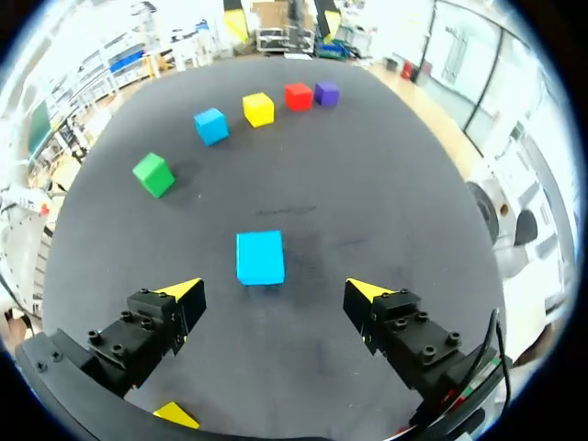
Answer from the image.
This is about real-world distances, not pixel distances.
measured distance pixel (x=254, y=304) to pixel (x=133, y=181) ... 20.1 cm
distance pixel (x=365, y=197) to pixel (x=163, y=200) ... 20.5 cm
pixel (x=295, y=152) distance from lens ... 20.8 cm
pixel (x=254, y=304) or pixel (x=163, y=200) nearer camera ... pixel (x=254, y=304)
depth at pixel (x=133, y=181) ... 18.5 cm
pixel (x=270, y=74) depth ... 33.4 cm
